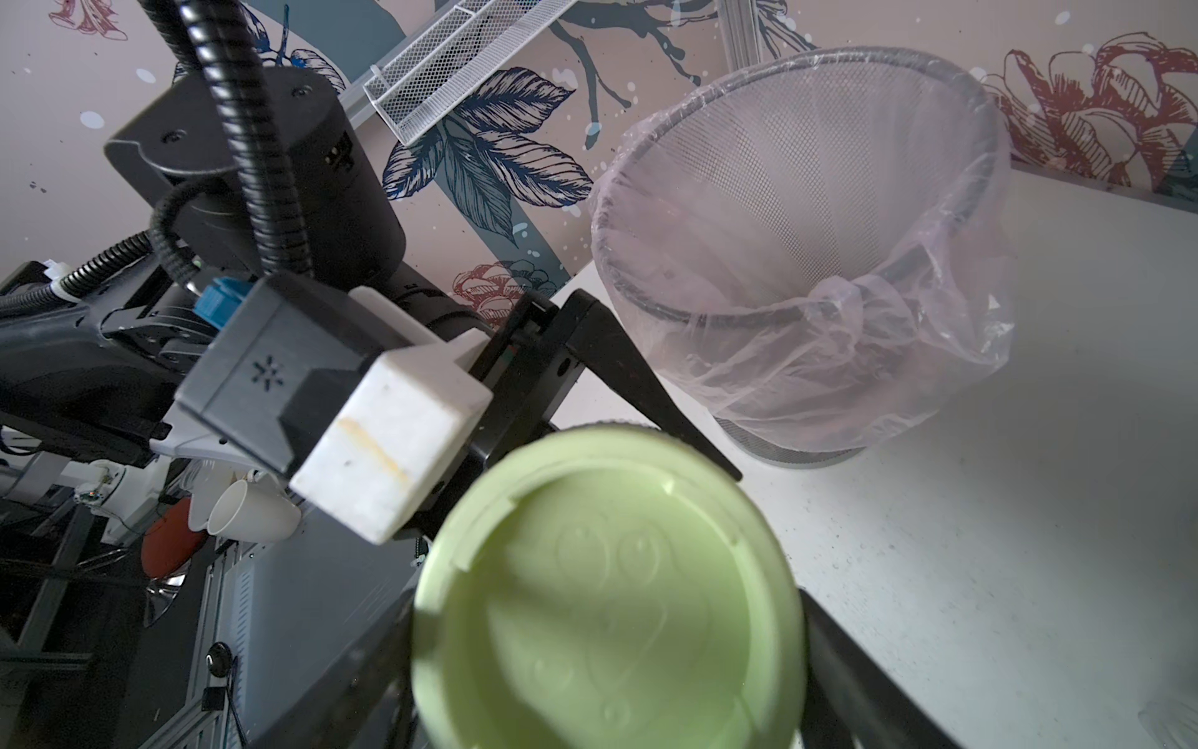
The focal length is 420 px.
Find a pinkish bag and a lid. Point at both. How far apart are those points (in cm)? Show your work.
Pinkish bag: pixel (805, 248), depth ≈ 42.9 cm
Lid: pixel (609, 609), depth ≈ 9.5 cm
Difference across the image ≈ 26.5 cm
Depth difference = 42.9 - 9.5 = 33.4 cm
Total distance = sqrt(difference across the image^2 + depth difference^2) = sqrt(26.5^2 + 33.4^2) = 42.6 cm
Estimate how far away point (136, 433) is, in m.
0.326
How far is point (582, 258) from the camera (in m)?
0.817
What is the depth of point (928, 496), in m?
0.373
